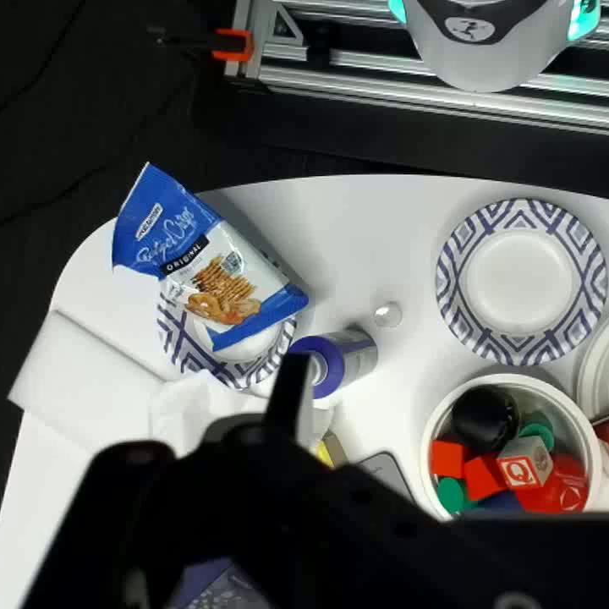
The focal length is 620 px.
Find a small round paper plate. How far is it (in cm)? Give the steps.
Pixel: (519, 267)
Opposite edges: (436, 282), (607, 282)
Size in pixels = 607 - 436 = 171 px
Actual size ≈ 15.2 cm
Depth = focal length · actual size / size in pixels = 620 · 15.2 / 171 = 55.1 cm
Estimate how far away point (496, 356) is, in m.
0.572
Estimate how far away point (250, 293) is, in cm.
58.6
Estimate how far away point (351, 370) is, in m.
0.527
